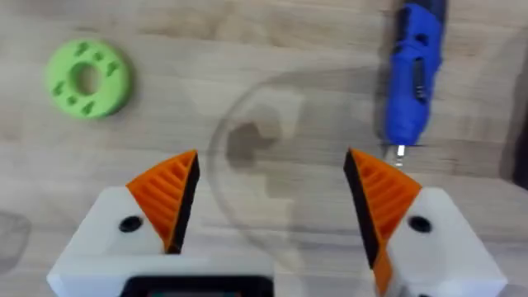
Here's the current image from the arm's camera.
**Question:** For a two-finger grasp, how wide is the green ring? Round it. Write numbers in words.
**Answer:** Nine centimetres

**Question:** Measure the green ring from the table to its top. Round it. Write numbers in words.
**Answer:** Two centimetres

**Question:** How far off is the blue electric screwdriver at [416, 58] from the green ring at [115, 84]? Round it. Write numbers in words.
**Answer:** Thirty-three centimetres

